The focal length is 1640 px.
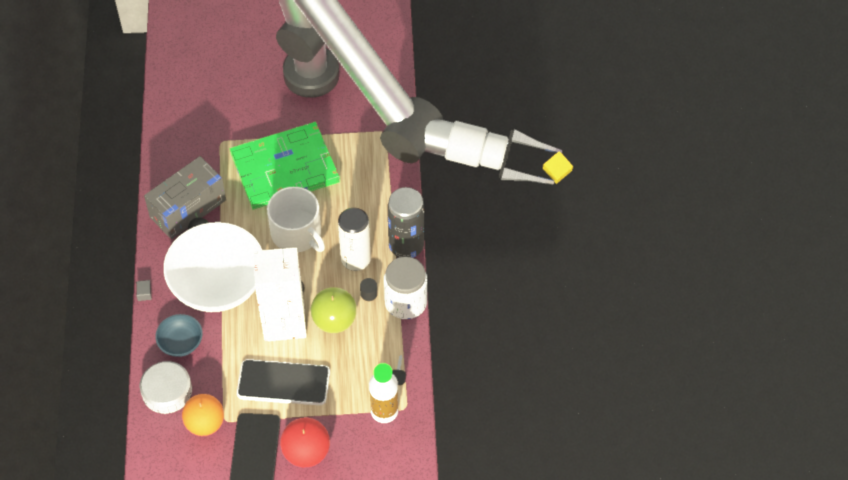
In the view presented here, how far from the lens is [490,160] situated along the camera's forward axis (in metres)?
2.91

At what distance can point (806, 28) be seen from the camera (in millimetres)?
4212

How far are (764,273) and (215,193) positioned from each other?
1474 millimetres

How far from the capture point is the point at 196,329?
284.0cm

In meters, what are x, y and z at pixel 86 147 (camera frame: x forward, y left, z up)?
(4.015, 0.828, 0.227)

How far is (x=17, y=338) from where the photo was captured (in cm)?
326.2

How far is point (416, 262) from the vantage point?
280.7 cm

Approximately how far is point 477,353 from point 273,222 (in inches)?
38.11

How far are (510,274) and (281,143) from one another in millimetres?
956

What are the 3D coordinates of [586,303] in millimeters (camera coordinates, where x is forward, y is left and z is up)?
(3787, -376, -147)

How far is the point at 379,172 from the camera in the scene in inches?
119.12

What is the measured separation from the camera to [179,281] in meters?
2.88

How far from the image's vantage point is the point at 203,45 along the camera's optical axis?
318.3cm

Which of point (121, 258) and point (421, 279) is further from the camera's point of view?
point (121, 258)

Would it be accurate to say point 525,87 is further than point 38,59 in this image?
Yes

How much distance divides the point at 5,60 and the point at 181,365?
83.4 centimetres
